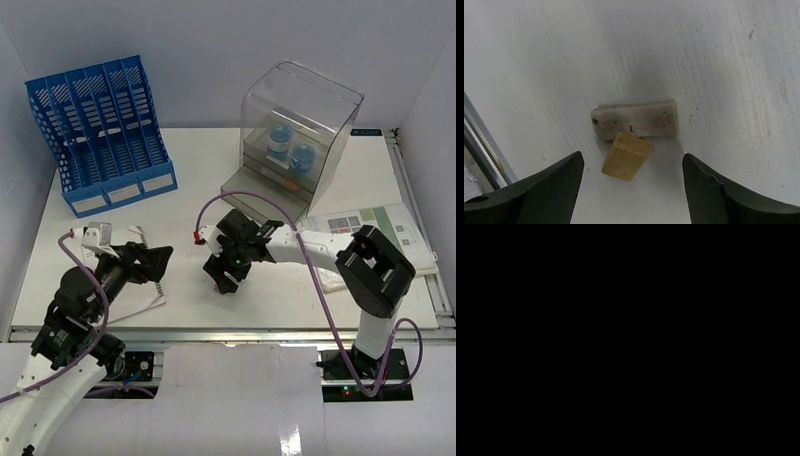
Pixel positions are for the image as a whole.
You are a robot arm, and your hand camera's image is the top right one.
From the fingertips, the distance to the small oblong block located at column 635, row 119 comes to 0.026 m.
